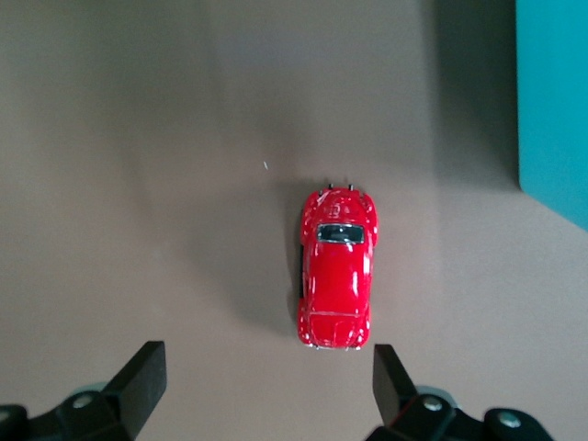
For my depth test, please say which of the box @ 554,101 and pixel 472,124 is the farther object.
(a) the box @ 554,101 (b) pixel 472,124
(b)
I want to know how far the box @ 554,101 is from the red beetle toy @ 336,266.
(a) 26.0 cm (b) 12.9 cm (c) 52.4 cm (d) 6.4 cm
(b)
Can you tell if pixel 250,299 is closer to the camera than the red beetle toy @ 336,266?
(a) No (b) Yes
(a)
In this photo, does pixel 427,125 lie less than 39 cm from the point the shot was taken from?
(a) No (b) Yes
(b)
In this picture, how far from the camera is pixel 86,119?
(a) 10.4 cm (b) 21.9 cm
(b)
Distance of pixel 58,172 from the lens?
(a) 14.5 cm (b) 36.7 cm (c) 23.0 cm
(c)
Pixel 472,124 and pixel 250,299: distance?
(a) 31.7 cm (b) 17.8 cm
(b)
